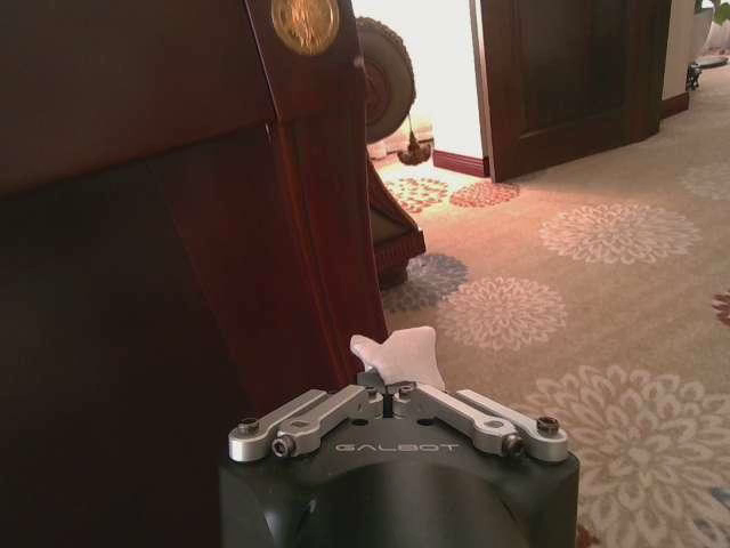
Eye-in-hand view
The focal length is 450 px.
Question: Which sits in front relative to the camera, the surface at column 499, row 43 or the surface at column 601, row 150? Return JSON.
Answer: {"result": "surface at column 499, row 43"}

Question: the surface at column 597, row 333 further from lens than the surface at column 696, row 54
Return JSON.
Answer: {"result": false}

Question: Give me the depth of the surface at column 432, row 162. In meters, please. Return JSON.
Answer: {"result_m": 2.36}

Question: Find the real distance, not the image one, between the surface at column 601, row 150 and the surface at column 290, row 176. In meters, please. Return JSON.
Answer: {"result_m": 2.08}

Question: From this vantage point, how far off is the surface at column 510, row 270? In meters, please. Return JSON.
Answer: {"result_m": 1.32}

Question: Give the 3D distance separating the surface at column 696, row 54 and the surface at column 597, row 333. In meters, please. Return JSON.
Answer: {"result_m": 2.57}

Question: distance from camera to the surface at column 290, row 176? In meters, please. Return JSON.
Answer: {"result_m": 0.34}

